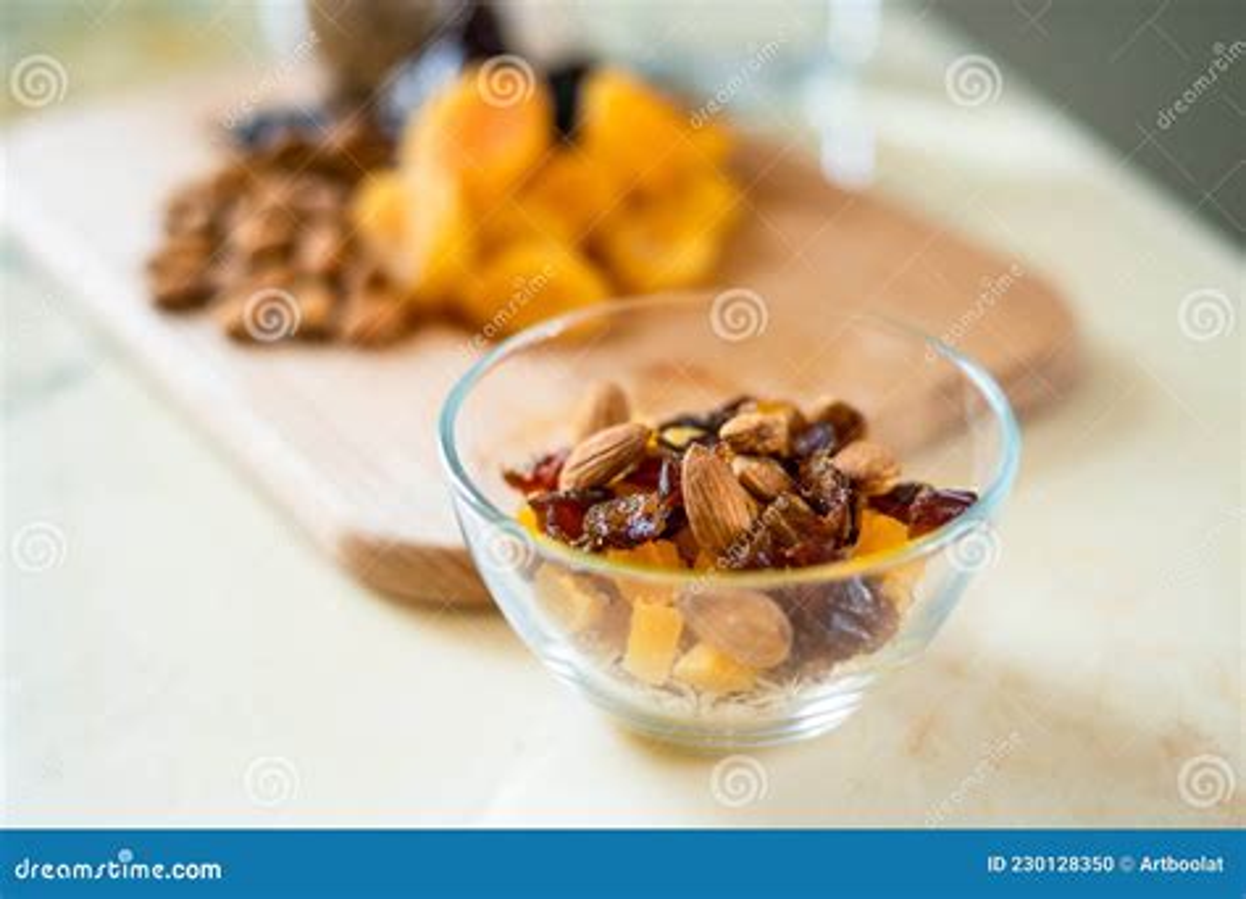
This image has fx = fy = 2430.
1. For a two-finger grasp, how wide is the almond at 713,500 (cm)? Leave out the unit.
1.2
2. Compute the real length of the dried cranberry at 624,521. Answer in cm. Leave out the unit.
1.8
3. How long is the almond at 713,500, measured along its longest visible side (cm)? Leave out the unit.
2.1
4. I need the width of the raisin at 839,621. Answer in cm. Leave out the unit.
2.0
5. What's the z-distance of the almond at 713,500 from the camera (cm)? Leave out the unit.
47.4
